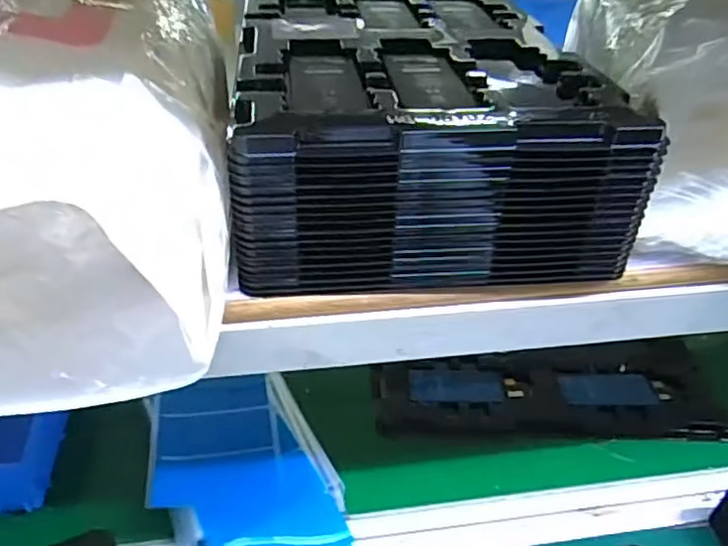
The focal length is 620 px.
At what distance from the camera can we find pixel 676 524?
49.9cm

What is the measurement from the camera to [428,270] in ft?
1.212

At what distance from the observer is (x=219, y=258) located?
0.317m

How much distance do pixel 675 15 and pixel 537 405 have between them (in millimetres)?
359

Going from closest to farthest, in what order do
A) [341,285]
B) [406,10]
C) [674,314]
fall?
[341,285]
[674,314]
[406,10]

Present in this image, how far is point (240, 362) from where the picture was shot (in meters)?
0.376

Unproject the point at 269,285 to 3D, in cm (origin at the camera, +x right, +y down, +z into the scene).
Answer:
(-5.5, 0.7, 36.0)

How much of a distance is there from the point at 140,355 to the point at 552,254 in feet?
0.779

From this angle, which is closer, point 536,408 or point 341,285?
point 341,285

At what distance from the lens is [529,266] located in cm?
37.5

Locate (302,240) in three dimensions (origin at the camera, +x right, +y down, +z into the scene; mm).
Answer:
(-34, -18, 344)

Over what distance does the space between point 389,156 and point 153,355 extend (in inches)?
6.21

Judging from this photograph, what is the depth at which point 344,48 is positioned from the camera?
1.373 ft

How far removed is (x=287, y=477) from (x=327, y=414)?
125mm

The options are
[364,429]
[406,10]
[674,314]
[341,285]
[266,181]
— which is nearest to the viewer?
[266,181]

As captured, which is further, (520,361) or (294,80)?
(520,361)

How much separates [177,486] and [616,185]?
36.6cm

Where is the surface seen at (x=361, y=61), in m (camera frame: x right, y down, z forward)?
(-0.002, -0.136, 0.400)

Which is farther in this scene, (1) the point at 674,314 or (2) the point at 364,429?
(2) the point at 364,429

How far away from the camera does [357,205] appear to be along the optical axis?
0.338 metres

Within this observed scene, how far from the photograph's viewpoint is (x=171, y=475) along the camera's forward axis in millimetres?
472

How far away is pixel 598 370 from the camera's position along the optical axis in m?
0.638

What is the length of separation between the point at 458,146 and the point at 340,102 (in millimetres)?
73
